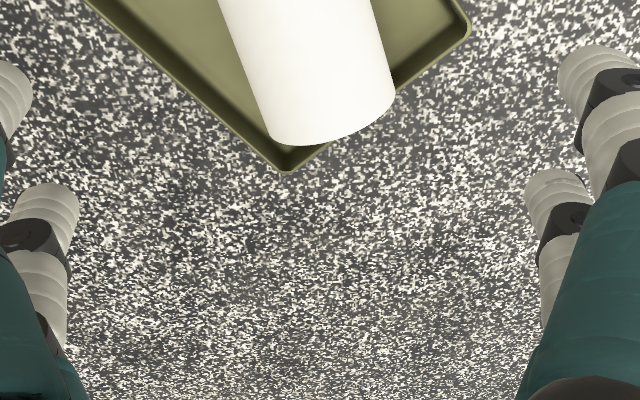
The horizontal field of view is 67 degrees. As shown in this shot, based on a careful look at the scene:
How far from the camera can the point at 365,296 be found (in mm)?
416

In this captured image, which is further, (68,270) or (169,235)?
(169,235)

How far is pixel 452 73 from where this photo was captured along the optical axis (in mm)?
298

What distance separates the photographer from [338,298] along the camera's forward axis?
41.6cm

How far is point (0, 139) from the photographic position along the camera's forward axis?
0.098 metres

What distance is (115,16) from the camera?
0.251m

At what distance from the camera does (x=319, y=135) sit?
0.234m

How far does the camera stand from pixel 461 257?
39.3 centimetres

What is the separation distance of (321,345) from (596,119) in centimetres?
39.2

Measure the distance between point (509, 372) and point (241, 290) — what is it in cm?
29.0

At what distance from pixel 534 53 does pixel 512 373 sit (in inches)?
13.40

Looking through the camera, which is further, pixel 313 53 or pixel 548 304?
pixel 313 53

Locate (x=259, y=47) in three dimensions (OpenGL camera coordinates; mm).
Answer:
(-27, 68, -216)

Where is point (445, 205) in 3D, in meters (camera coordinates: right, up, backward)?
(0.093, -0.004, -0.360)

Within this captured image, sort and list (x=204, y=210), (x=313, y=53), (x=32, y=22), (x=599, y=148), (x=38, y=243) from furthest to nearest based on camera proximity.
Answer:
(x=204, y=210)
(x=32, y=22)
(x=313, y=53)
(x=38, y=243)
(x=599, y=148)

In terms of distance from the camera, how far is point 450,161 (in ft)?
1.104

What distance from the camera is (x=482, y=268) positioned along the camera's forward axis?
402mm

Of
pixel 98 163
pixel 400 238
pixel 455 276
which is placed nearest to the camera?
pixel 98 163

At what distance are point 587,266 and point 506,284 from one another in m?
0.380

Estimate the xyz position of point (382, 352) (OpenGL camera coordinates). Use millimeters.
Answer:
(60, -146, -465)

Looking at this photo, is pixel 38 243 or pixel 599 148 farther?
pixel 38 243

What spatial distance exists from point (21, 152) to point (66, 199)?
22.0 centimetres

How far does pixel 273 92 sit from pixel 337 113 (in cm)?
3.2
